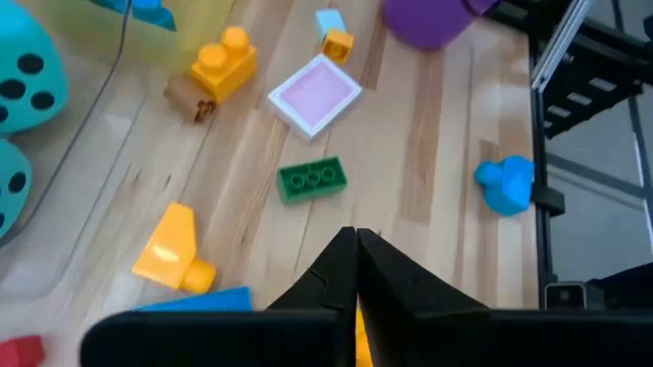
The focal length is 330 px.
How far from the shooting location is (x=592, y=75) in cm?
56.2

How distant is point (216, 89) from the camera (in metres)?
0.32

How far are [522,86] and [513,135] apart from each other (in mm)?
96

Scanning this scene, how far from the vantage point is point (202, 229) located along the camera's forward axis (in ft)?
0.99

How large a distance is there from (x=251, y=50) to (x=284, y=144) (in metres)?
0.10

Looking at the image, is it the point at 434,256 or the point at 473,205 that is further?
the point at 473,205

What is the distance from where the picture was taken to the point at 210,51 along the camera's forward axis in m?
0.31

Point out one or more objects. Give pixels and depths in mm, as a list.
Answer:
- green brick [312,180]: 332 mm

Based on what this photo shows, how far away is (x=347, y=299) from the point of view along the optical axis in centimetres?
6.2

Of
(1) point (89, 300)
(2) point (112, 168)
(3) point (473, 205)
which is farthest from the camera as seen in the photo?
(3) point (473, 205)

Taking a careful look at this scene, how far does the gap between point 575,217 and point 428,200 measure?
5.179ft

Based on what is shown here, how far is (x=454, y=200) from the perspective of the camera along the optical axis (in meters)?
0.39

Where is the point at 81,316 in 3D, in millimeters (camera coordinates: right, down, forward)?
(-194, 102, 257)

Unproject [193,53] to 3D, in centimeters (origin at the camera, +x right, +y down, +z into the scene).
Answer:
(-13.4, -13.2, 32.5)

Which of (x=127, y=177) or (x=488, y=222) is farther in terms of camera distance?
(x=488, y=222)

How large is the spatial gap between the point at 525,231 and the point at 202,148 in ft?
1.25

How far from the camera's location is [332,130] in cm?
37.5

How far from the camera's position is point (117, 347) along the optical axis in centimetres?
3.5
